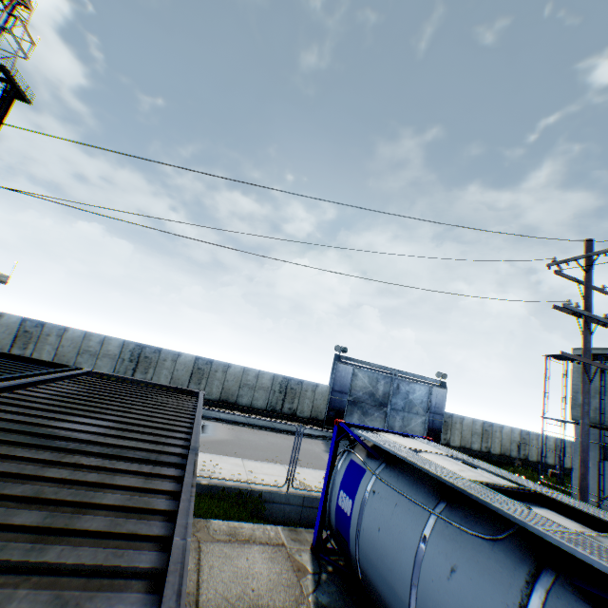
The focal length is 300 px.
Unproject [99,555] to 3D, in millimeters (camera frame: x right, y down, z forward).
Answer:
(-1015, 1246, 1508)

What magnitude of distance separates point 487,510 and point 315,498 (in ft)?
25.3

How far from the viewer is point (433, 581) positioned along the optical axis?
402cm

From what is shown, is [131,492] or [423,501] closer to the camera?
[131,492]

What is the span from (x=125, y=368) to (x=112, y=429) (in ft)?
67.6

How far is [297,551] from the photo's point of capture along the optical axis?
23.2ft

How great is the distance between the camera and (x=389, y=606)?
4.71 m

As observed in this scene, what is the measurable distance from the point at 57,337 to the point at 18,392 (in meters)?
20.5

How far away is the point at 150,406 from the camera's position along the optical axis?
16.5ft

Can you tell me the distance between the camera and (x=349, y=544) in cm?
605

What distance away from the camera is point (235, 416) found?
21.3 m

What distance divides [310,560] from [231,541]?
1.83 meters

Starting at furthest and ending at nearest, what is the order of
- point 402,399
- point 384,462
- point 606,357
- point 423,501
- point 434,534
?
1. point 402,399
2. point 606,357
3. point 384,462
4. point 423,501
5. point 434,534

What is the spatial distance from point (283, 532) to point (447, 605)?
16.6 ft

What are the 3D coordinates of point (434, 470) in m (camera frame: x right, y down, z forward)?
(2.06, 2.62, 4.79)

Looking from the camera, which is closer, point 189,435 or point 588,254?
point 189,435

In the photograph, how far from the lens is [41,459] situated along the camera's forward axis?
2.36m

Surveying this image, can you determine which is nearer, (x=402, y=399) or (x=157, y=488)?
(x=157, y=488)

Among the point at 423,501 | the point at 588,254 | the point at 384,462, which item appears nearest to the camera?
the point at 423,501

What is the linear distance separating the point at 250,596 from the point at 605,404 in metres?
24.8

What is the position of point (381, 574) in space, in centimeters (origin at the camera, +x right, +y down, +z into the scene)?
(126, 441, 496)

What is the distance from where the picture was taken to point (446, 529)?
13.9 feet

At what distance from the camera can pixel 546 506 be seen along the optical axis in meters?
4.83
